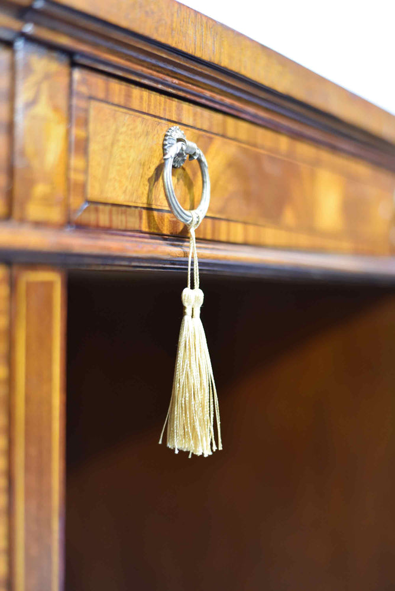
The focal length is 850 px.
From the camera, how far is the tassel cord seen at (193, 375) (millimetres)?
441 millimetres
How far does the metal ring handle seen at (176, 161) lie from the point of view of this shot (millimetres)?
446 millimetres
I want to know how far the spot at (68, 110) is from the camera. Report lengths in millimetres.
386 millimetres
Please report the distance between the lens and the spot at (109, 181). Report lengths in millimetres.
406 millimetres
